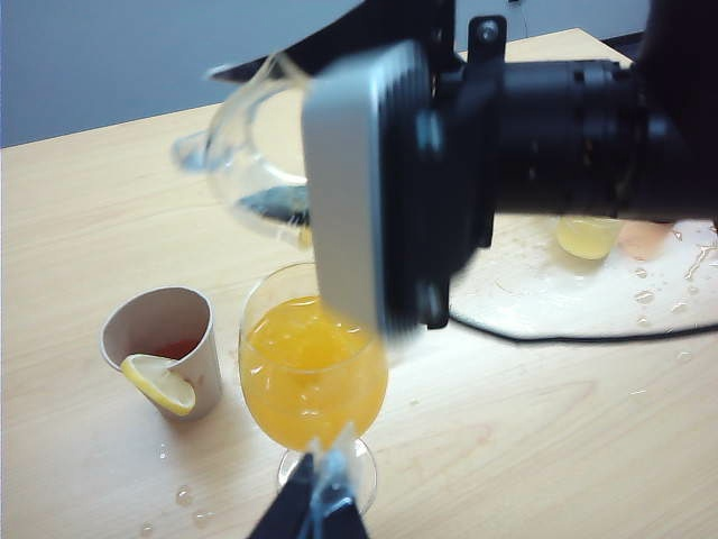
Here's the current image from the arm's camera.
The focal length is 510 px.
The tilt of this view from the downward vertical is 42°.
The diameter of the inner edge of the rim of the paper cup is 3 inches.
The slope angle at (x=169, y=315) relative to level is 84°.
